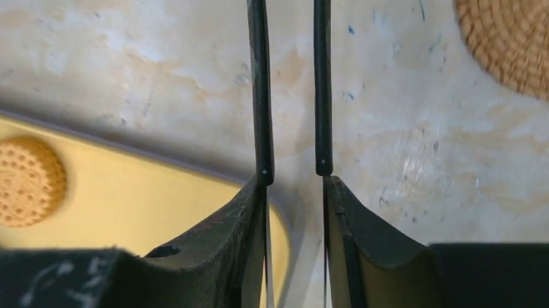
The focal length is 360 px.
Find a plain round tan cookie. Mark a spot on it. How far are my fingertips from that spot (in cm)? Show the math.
Where the fingertips would meet: pixel (298, 180), depth: about 14.9 cm
Plain round tan cookie: pixel (19, 183), depth: about 19.2 cm
Forward = object depth - fingertip depth = 19.2 - 14.9 = 4.3 cm
Right of the fingertips: about -15.2 cm
Down from the fingertips: about 0.8 cm
Straight-line distance = sqrt(forward^2 + right^2 + down^2) = sqrt(4.3^2 + (-15.2)^2 + 0.8^2) = 15.8 cm
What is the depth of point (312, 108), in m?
0.197
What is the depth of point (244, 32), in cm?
19.5
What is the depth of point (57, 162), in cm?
19.6
